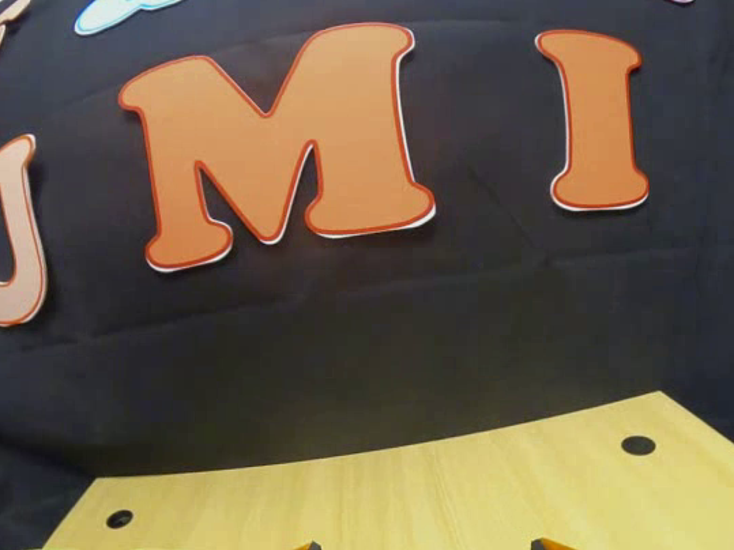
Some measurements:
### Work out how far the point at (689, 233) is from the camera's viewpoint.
roughly 20.9 inches

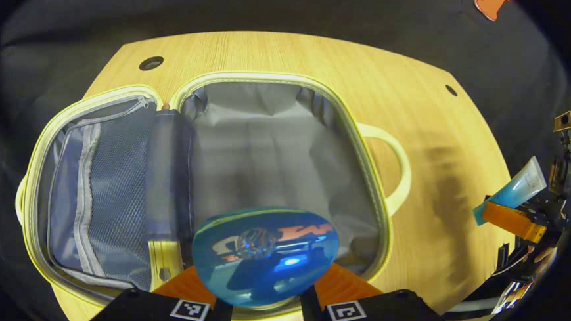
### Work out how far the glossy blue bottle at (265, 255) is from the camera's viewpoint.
roughly 3.1 inches

